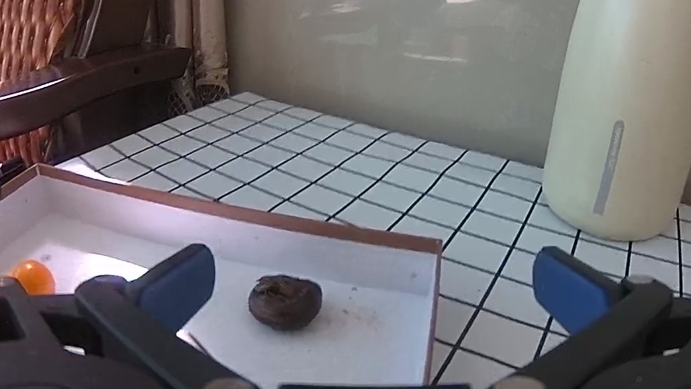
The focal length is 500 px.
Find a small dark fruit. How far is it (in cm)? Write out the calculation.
Position in the image: (282, 303)
Endpoints: (249, 296), (319, 310)
Apparent span = √((319 − 249)² + (310 − 296)²) = 71 px
Physical span ≈ 4.1 cm
Depth = focal length × physical span / apparent span = 500 × 4.1 / 71 = 28.9 cm
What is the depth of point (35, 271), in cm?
25.0
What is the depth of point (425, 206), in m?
0.421
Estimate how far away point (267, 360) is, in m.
0.249
